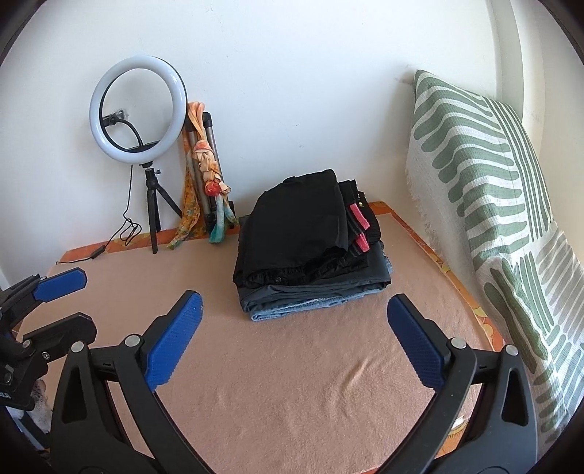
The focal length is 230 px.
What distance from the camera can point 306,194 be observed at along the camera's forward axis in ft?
1.370

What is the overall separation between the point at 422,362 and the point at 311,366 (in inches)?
8.98

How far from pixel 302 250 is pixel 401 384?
22.9 centimetres

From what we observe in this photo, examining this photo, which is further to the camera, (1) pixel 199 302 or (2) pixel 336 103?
(2) pixel 336 103

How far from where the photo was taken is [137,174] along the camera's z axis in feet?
1.520

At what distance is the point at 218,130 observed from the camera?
0.460 m

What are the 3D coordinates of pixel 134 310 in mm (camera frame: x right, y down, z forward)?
(-300, 150, 332)

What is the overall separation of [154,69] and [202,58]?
125mm

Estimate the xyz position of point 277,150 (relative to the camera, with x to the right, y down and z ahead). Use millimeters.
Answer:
(-36, -195, 512)

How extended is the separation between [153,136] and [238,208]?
0.290 meters

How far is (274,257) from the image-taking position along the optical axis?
1.052ft

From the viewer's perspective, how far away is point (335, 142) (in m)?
0.522

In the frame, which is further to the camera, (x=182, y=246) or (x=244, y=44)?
(x=182, y=246)

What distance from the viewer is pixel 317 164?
0.548m

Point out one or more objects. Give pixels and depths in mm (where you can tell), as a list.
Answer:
- knotted scarf (212, 182): 428 mm
- ring light (137, 108)
- peach blanket (292, 383): 236 mm
- folded black pants (297, 222): 361 mm
- green-striped cushion (485, 189)

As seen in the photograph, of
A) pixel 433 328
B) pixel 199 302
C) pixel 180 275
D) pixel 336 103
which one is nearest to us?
pixel 433 328

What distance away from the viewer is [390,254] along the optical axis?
43.0cm

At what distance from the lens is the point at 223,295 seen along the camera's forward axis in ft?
1.211
